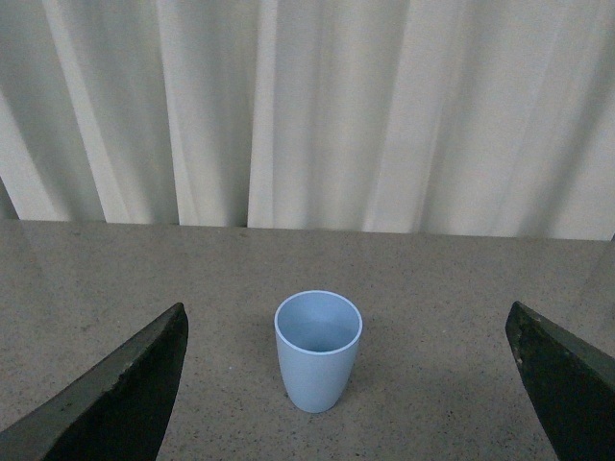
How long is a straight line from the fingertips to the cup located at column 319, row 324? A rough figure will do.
That's about 12 in.

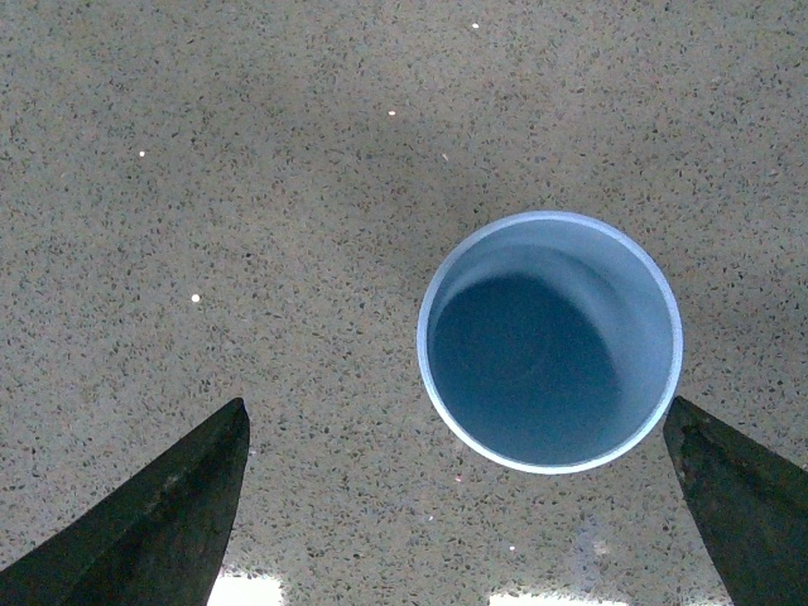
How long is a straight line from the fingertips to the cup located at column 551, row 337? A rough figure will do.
That's about 6 in.

